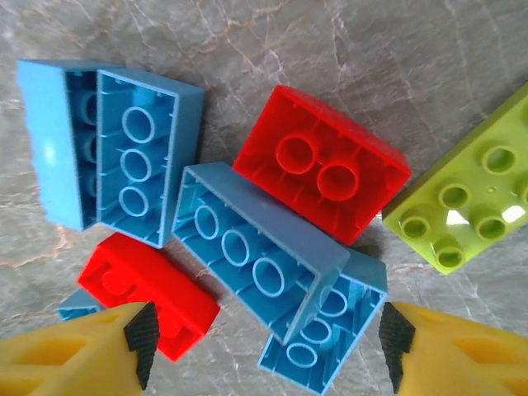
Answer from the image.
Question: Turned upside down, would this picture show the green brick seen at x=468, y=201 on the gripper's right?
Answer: No

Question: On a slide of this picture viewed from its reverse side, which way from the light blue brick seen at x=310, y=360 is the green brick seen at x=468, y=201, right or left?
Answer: Left

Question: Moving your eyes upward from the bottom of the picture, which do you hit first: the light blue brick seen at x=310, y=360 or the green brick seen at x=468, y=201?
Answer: The light blue brick

